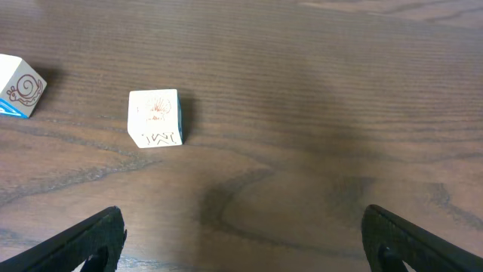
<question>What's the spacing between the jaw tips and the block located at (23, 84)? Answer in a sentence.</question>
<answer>It's 17.1 cm.</answer>
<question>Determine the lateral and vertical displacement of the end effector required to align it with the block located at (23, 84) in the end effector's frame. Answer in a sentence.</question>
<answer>Move the gripper 14.3 cm left and 3.5 cm up.</answer>
